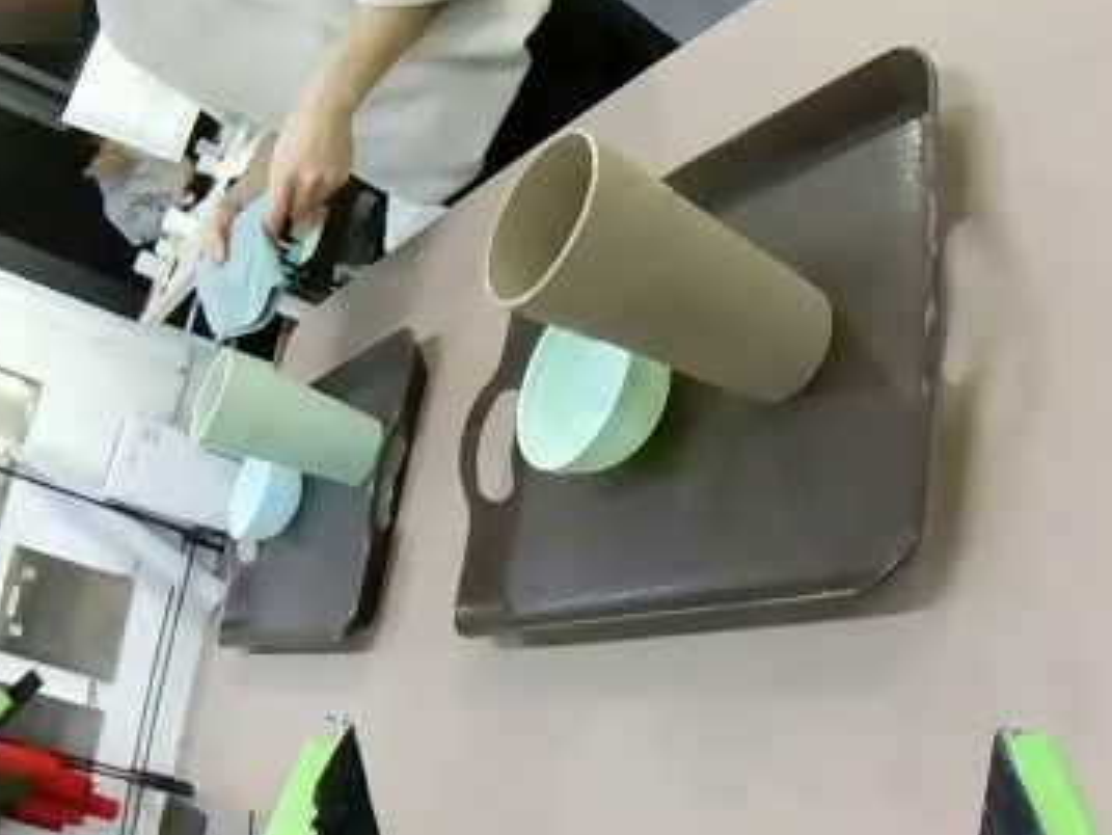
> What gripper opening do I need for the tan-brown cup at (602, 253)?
approximately 2.7 inches
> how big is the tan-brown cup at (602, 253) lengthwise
approximately 6.6 inches
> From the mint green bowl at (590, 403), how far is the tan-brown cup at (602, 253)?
approximately 6.8 inches
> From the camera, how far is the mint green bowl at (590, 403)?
approximately 24.7 inches
